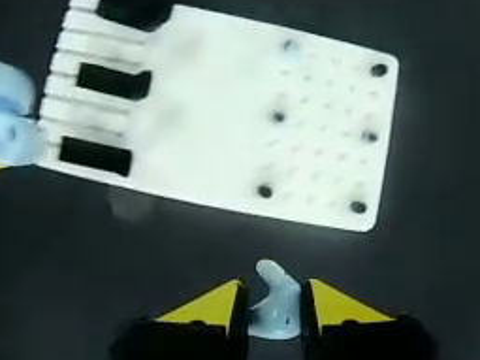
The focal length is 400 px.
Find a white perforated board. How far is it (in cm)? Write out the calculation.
Pixel: (266, 121)
Edges: (200, 204), (239, 18)
Size in pixels = sqrt((239 - 200)^2 + (204 - 18)^2) = 190 px
True size: about 15.7 cm
Distance from the camera = focal length * true size / size in pixels = 400 * 15.7 / 190 = 33.1 cm
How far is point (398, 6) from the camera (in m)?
0.36
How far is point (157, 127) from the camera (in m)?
0.31
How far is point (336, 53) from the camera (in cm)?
33.8
